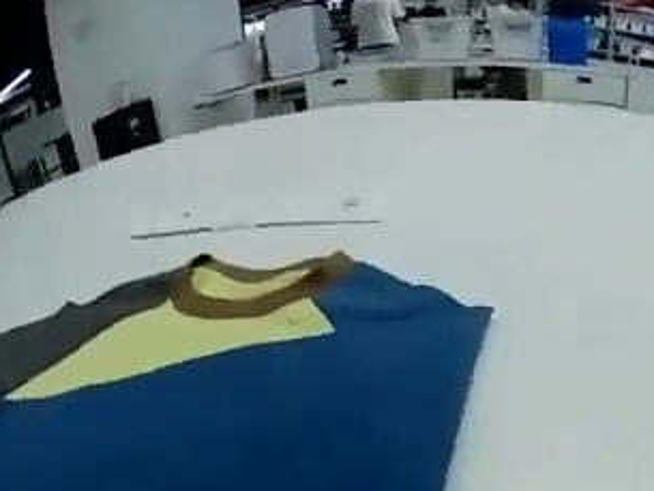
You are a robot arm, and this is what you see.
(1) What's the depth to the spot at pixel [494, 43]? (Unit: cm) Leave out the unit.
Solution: 202.1
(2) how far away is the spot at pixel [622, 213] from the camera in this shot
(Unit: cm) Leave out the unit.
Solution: 32.1
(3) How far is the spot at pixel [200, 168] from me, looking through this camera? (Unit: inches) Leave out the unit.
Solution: 28.5
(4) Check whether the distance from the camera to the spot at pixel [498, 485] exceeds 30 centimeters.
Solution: no
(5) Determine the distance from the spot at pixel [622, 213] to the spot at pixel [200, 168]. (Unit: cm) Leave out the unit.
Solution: 61.1
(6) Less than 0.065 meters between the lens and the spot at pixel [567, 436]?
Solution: no
